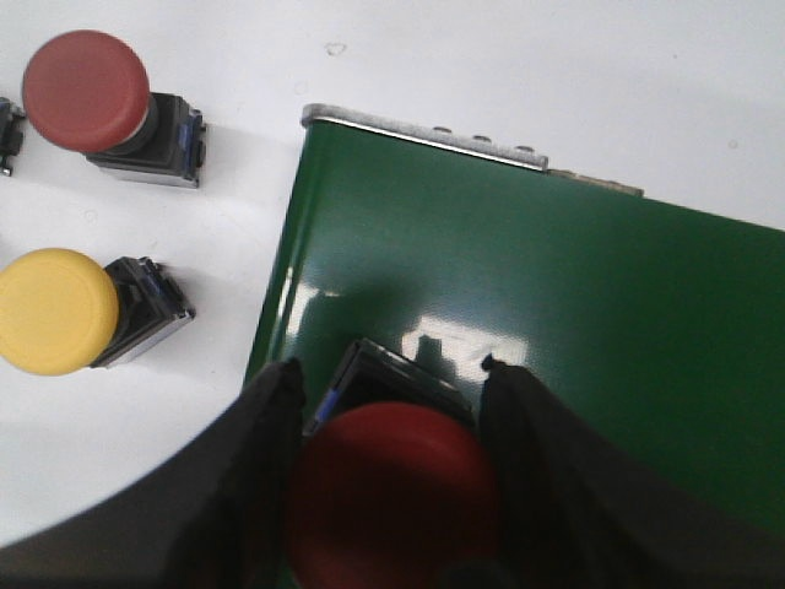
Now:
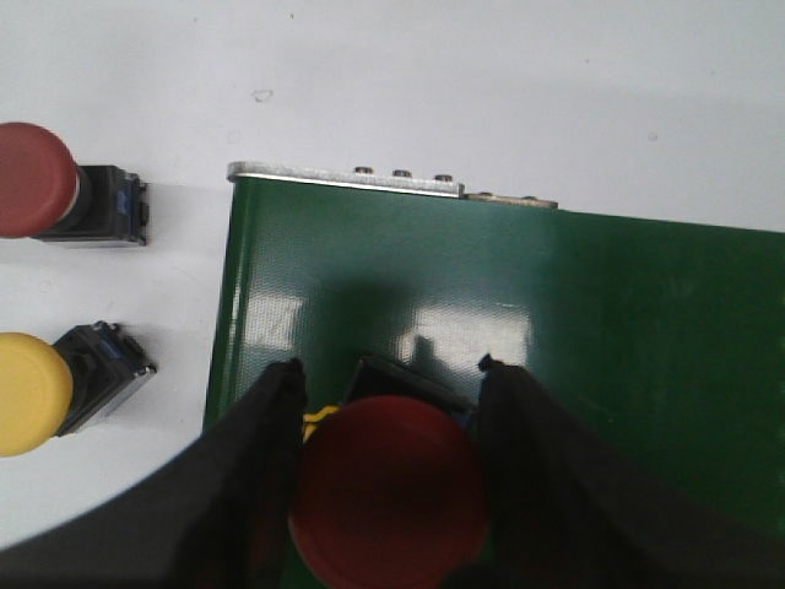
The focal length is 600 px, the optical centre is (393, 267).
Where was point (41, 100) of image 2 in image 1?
[110, 25]
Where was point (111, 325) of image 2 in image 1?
[154, 264]
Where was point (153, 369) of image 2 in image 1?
[191, 315]
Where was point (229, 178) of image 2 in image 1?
[304, 121]
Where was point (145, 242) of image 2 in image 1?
[198, 184]
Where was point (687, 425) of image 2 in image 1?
[750, 441]
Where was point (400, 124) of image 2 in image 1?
[473, 97]
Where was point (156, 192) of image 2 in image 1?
[215, 134]
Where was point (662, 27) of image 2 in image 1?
[757, 32]
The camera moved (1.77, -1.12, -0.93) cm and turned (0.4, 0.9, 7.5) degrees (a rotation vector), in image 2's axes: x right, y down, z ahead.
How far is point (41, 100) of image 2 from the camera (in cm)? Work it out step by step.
Same point in image 1: (110, 25)
Lens distortion: small
Corrected for the turn = (110, 25) rotated by (-0.4, -0.9, -7.5) degrees = (70, 68)
Parallax in y = 68 - 100 = -32 px
Pixels from centre = 68 - 267 = -199 px
Depth = (focal length * move down - pixels from centre * move ahead) / parallax = (600 * (-1.12) - (-199) * (-0.93)) / (-32) = (-672 - 185.07) / (-32) = -857.07 / (-32) = 26.8 cm
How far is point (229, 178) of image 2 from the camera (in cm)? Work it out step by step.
Same point in image 1: (304, 121)
Lens distortion: small
Corrected for the turn = (304, 121) rotated by (-0.4, -0.9, -7.5) degrees = (276, 139)
Parallax in x = 276 - 229 = 47 px
Pixels from centre = 276 - 393 = -117 px
Depth = (focal length * move right - pixels from centre * move ahead) / parallax = (600 * 1.77 - (-117) * (-0.93)) / 47 = (1062 - 108.81) / 47 = 953.19 / 47 = 20.3 cm
